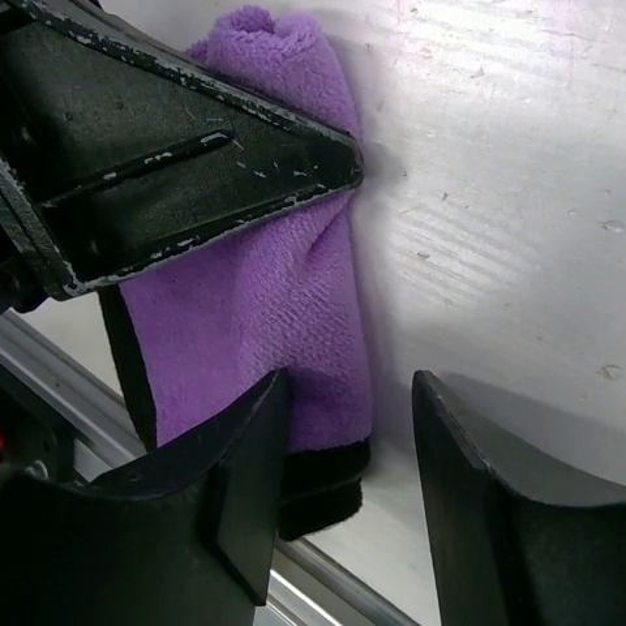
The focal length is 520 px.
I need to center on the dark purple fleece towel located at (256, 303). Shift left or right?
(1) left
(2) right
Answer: (1)
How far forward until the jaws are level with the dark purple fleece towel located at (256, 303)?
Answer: 1.7 cm.
